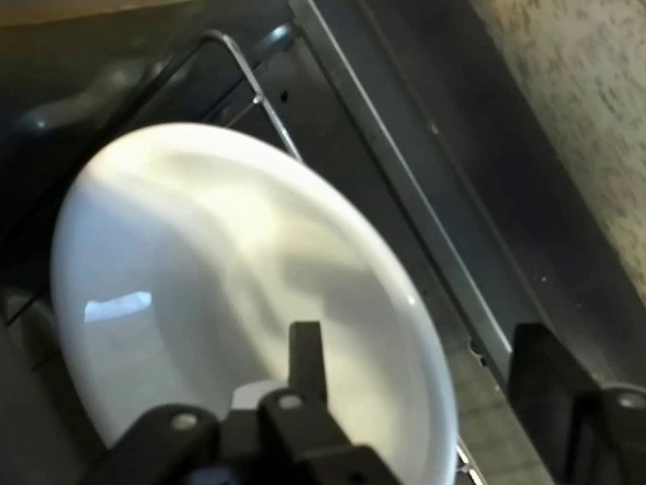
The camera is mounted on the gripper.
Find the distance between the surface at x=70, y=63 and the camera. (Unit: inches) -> Approx. 7.4 in
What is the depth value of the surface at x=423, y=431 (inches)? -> Approx. 6.6 in
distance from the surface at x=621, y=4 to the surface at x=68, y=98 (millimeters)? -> Approx. 170 mm
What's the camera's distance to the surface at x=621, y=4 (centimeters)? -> Approx. 22.1 cm
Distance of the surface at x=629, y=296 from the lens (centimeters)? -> Approx. 23.9 cm
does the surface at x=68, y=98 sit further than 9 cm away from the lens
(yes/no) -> Yes
